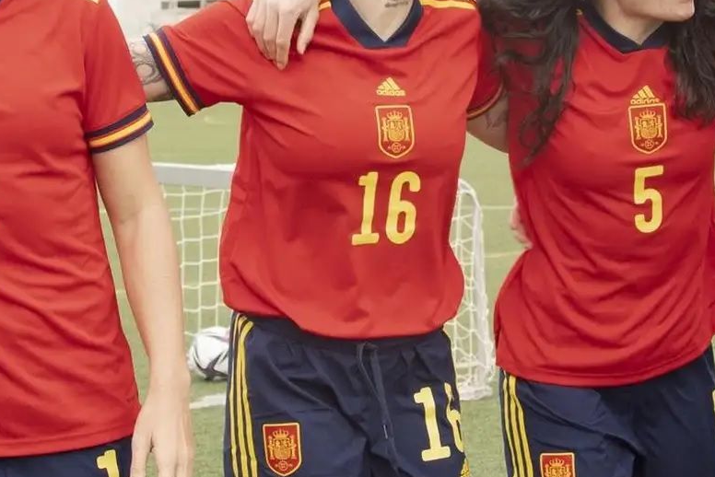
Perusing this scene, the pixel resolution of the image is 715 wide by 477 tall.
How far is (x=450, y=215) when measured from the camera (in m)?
3.99

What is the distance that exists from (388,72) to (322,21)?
7.5 inches

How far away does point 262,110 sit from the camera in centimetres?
382

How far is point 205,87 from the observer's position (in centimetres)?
385

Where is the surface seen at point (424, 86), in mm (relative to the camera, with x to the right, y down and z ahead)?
(148, -340, 3849)

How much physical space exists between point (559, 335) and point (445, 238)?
1.21 ft

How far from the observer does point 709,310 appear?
4303 mm

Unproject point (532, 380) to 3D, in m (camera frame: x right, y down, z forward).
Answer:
(0.41, 0.34, 4.13)

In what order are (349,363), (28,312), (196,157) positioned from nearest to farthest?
(28,312)
(349,363)
(196,157)

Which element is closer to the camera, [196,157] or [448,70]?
[448,70]

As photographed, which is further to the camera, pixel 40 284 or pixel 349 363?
pixel 349 363

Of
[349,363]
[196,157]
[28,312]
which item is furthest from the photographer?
[196,157]

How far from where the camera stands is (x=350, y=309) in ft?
12.5

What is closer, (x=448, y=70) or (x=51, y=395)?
(x=51, y=395)

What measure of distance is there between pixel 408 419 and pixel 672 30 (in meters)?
1.15

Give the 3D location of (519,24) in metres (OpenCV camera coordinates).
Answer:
(0.38, -0.51, 4.10)

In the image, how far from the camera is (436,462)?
12.8ft

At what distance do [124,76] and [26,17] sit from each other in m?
0.22

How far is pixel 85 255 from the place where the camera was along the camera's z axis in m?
3.25

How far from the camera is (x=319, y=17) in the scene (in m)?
3.87

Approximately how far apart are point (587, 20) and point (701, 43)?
269mm

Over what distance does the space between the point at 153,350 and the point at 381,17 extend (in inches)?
41.2

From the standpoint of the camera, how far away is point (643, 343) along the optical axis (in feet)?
13.4
